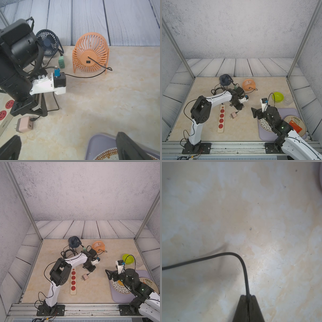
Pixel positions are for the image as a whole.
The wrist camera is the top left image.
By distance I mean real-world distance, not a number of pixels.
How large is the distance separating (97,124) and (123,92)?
0.138 metres

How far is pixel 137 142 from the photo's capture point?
0.243m

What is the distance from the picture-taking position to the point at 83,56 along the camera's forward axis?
34.1 cm

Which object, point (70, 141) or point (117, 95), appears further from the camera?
point (117, 95)

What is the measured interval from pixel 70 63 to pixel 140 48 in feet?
1.063

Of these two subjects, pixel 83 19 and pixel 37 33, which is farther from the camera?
pixel 83 19

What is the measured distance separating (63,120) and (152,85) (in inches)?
12.29

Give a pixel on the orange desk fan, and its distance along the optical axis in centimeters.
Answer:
(89,55), 33.6 centimeters

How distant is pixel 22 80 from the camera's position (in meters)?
0.172

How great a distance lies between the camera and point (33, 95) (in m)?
0.190

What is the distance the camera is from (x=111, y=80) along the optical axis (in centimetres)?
37.0

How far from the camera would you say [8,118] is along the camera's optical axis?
0.279 metres

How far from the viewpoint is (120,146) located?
0.294 feet

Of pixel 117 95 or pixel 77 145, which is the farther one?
pixel 117 95

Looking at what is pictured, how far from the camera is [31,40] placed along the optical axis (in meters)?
0.148

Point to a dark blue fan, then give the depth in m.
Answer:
(47, 41), 0.460 m

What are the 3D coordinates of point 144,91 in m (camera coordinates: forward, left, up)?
(0.332, -0.200, -0.037)

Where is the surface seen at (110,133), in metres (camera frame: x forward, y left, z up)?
(0.256, -0.080, -0.136)

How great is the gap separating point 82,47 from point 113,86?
172 mm

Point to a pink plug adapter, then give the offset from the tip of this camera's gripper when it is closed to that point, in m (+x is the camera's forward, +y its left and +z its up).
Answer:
[24, 124], offset (0.169, 0.170, -0.082)
